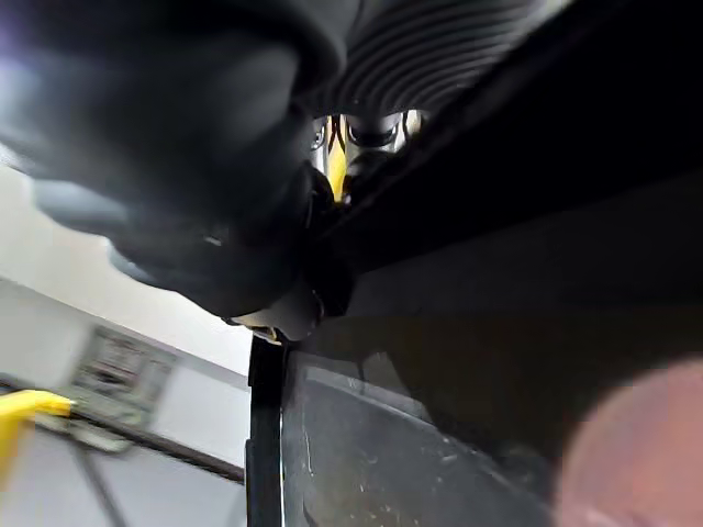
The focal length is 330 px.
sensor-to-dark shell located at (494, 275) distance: 0.065 m.
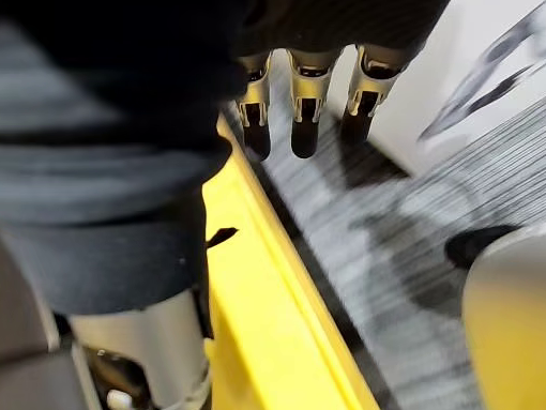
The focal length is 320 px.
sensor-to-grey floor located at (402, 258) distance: 0.584 m.
